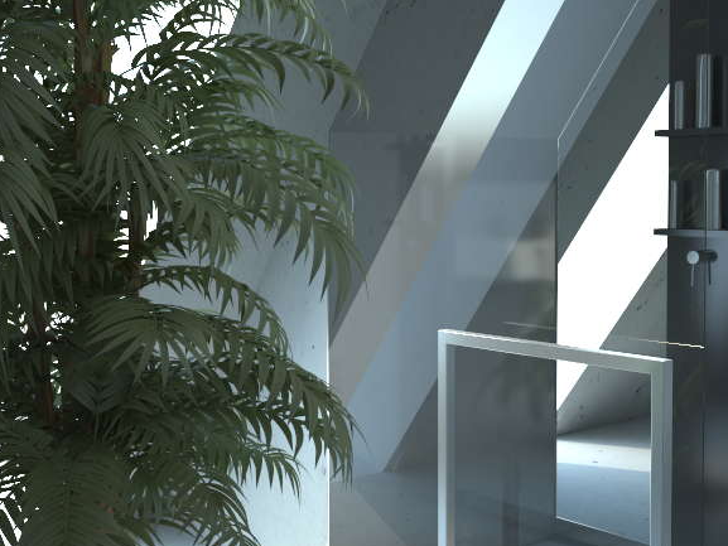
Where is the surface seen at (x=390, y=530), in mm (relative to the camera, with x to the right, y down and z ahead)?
(71, 697, 3062)

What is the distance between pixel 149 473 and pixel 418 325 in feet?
4.42

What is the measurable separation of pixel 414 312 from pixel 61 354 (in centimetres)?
139

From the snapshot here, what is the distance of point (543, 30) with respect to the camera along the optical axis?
2.56 metres

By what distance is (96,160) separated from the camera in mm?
1393

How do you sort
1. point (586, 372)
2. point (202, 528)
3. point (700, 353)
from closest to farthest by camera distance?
1. point (202, 528)
2. point (700, 353)
3. point (586, 372)

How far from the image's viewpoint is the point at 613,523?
2490 mm

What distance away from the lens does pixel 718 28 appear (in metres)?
3.28

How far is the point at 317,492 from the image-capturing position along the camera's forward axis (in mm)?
3304

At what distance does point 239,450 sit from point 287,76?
4.78 ft

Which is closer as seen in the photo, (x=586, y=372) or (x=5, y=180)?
(x=5, y=180)

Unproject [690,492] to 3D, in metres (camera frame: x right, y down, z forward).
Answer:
(0.67, 0.45, 2.34)

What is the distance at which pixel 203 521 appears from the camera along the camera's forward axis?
1511 mm

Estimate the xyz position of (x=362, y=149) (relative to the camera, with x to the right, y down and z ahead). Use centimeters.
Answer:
(0, -34, 307)

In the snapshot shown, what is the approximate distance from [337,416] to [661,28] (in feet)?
4.00

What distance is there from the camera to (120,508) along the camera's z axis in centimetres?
146

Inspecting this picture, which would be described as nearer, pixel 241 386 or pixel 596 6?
pixel 241 386

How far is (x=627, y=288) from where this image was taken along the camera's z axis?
243 cm

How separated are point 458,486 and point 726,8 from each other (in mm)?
1585

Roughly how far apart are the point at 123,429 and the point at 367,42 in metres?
1.62

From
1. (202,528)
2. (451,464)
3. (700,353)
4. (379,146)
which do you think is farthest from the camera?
(379,146)

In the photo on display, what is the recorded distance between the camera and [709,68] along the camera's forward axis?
3258mm

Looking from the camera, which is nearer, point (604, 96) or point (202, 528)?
point (202, 528)
